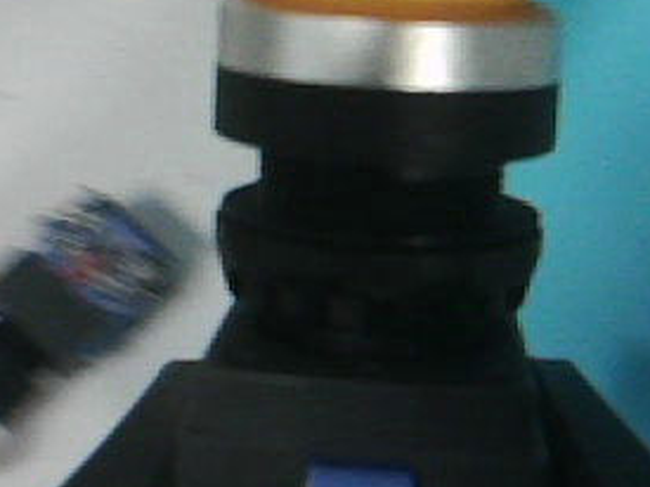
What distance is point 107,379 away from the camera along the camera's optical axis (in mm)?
343

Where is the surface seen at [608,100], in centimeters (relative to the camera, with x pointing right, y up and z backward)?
(9.2, 4.6, -36.8)

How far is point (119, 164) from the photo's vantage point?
14.23 inches

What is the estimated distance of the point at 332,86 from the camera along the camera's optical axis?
0.09m

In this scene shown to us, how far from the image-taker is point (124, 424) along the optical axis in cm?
10.0

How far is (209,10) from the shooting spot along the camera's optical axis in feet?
1.24

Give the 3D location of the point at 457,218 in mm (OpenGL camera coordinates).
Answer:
(11, 2, -100)

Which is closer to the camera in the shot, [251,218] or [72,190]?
[251,218]

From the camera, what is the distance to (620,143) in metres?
0.36

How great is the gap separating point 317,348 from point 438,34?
0.03 meters

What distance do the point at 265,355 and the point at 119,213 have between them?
0.24 m

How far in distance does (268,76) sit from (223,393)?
0.03 m

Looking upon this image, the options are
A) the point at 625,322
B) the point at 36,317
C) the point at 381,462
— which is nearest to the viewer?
the point at 381,462

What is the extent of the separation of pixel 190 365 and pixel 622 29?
11.72 inches

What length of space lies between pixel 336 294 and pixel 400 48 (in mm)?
21

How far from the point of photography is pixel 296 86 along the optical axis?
0.10 m

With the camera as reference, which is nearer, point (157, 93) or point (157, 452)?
point (157, 452)

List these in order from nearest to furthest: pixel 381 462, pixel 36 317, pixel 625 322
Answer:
pixel 381 462
pixel 36 317
pixel 625 322

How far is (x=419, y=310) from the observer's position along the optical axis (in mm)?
98

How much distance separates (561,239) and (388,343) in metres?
0.26

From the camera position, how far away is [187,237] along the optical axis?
1.168ft

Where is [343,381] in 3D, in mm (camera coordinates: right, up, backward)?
(2, -11, -94)

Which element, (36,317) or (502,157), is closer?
(502,157)
